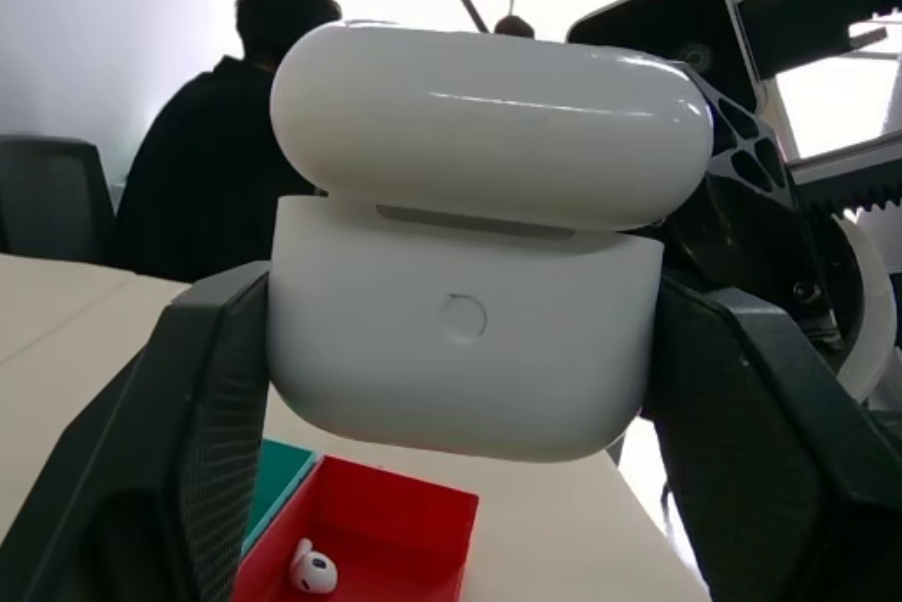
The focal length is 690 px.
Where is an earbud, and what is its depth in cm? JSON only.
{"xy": [313, 573], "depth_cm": 28.1}
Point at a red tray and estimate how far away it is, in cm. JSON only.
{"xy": [395, 532], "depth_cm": 32.4}
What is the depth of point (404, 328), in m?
0.086
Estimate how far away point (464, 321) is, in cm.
8.6
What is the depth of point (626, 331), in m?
0.085
